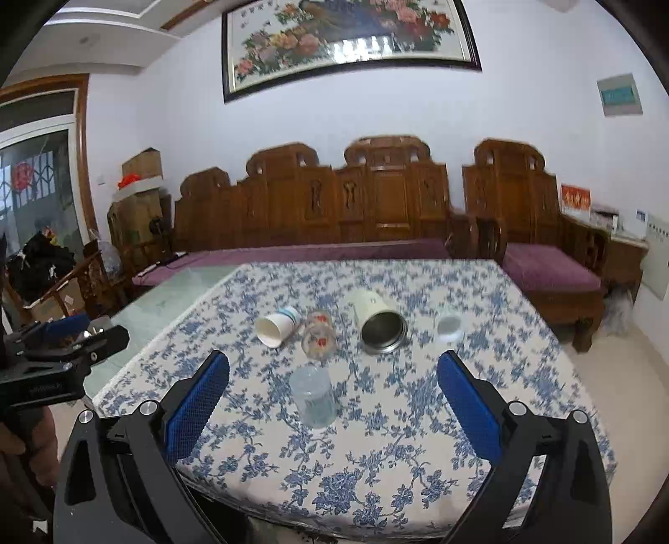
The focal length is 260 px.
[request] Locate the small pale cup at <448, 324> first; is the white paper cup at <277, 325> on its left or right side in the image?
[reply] Left.
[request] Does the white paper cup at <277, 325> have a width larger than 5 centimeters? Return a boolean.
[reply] True
